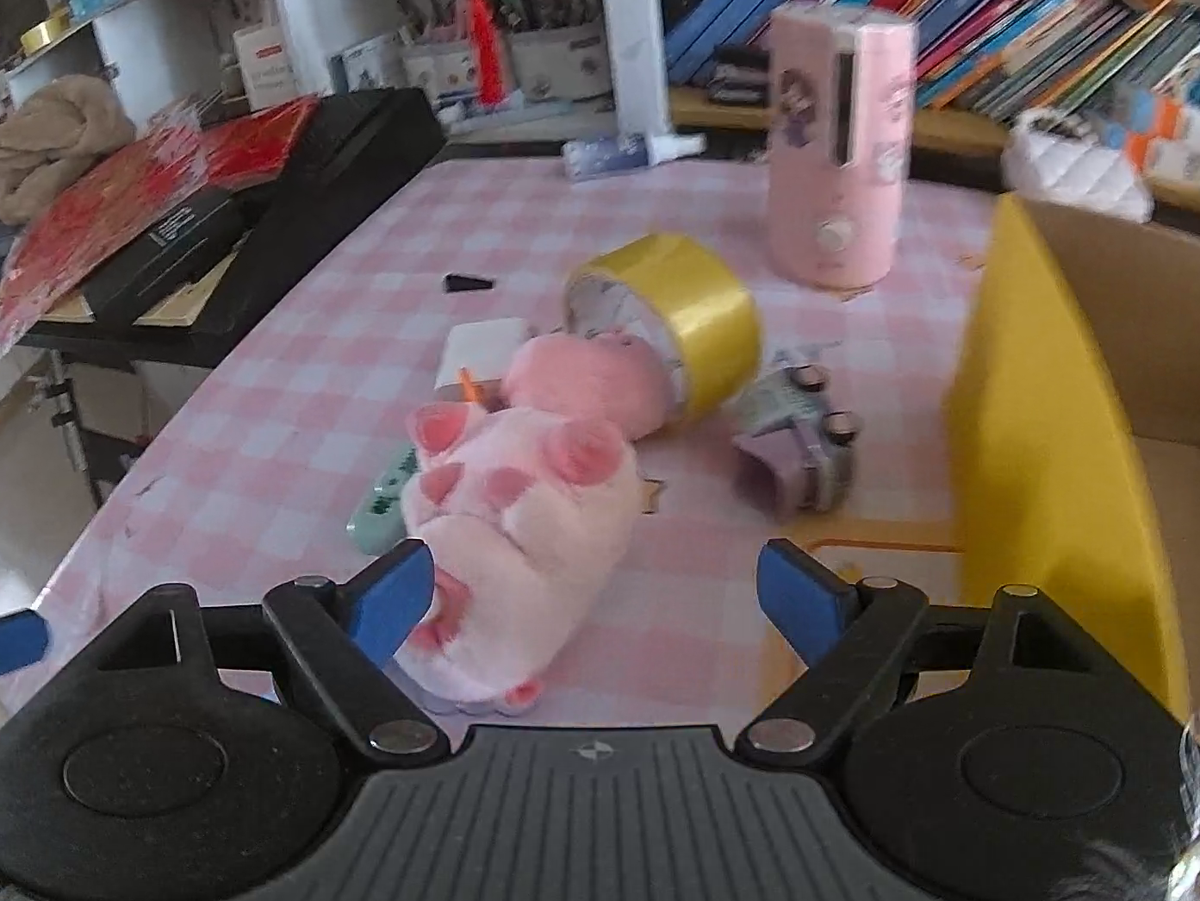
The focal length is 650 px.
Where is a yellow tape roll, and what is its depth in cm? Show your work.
Position in the image: (668, 277)
Endpoints: (597, 257), (753, 377)
Span in pixels = √((753 - 597)² + (377 - 257)²) = 197 px
True span ≈ 8.4 cm
Depth = focal length × true span / span in pixels = 650 × 8.4 / 197 = 27.7 cm
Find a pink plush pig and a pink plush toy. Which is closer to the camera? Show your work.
Pink plush pig: pixel (525, 503), depth ≈ 19.1 cm
Pink plush toy: pixel (616, 378), depth ≈ 26.1 cm
Comparison: 19.1 < 26.1
Closer to the camera: pink plush pig
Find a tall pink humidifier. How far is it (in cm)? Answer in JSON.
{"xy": [841, 63], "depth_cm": 28.0}
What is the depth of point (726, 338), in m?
0.257
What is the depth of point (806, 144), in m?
0.324
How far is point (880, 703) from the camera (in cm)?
6.4
